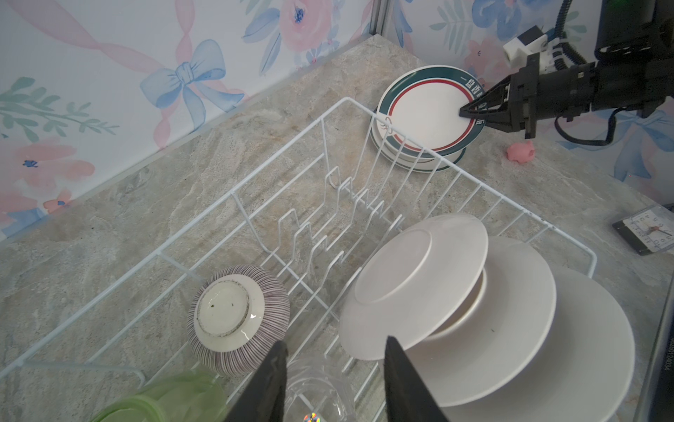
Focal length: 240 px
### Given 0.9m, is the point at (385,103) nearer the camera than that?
yep

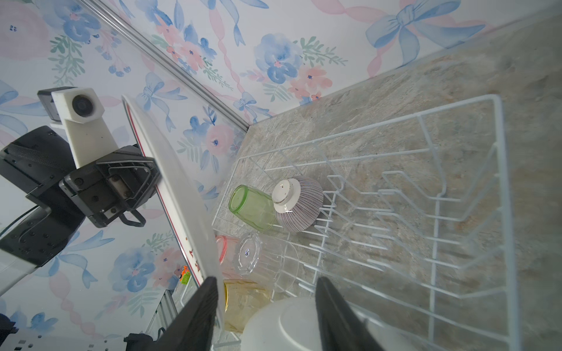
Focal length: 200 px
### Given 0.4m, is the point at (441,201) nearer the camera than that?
yep

